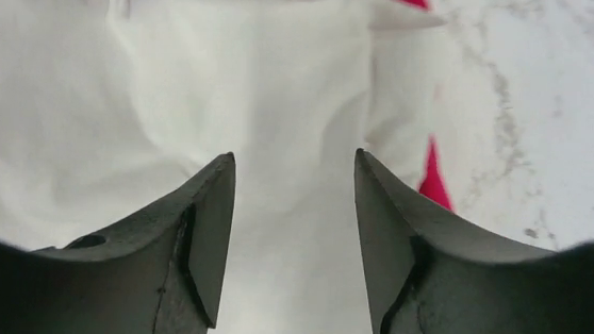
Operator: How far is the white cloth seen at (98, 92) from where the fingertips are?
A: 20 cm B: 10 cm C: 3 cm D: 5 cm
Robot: B
